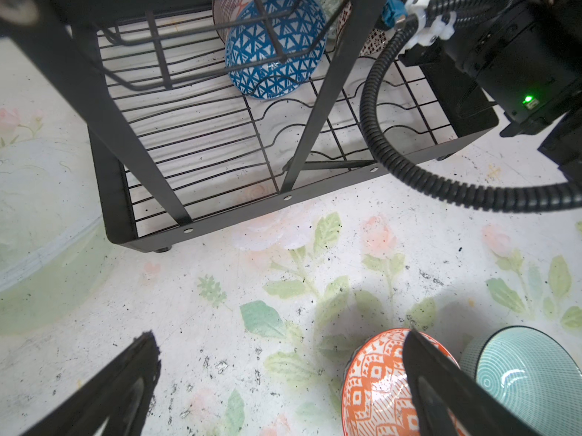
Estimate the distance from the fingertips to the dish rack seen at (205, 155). 251 millimeters
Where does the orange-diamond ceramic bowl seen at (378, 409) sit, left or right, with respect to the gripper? right
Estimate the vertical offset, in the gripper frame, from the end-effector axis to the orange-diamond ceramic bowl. 190 millimeters down
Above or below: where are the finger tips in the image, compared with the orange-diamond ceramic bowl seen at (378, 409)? above
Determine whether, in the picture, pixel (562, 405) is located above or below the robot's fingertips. below
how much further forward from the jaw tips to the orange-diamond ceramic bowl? 73 millimeters
